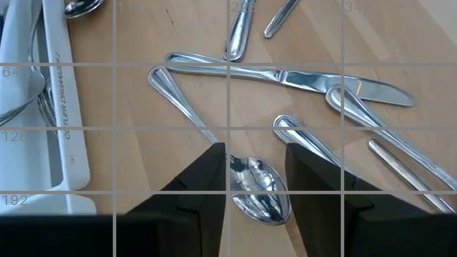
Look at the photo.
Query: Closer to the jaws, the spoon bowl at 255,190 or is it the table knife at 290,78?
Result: the spoon bowl
